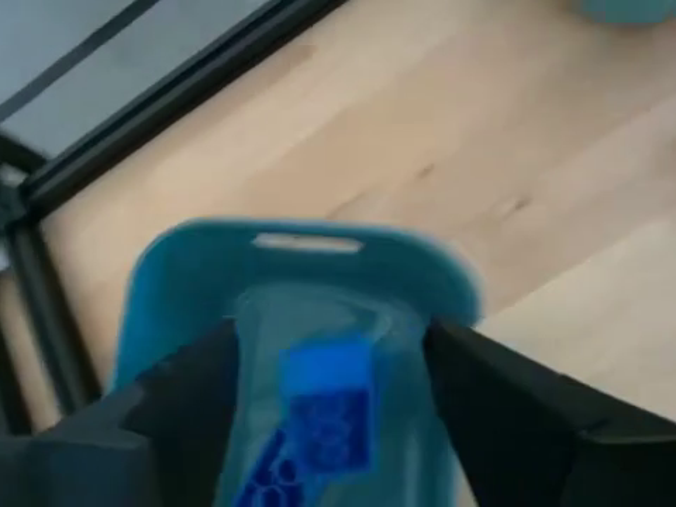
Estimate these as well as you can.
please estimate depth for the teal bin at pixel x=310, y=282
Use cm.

24.6 cm

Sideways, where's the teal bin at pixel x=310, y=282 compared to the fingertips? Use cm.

0.2 cm left

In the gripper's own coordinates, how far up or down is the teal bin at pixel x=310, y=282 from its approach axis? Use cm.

4.1 cm down

